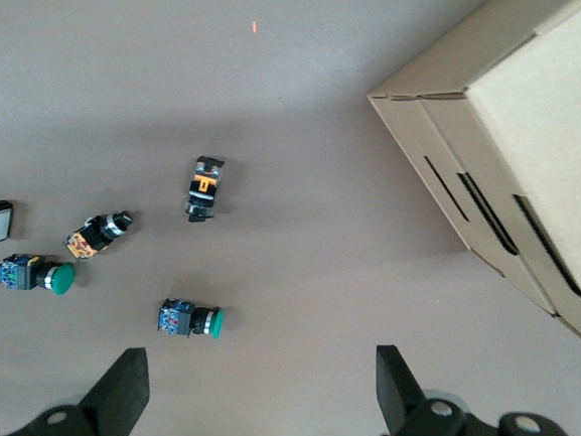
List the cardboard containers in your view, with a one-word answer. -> Box
I need to know which of the box seen at (527, 149) and the point at (89, 285) is farther from the camera. -> The point at (89, 285)
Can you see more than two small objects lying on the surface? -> Yes, more than two
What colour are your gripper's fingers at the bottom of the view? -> Black
In this picture, how far from the camera is the point at (17, 196)? In metres, please. -> Approximately 0.468 m
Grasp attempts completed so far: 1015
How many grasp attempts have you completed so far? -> 1015 grasp attempts
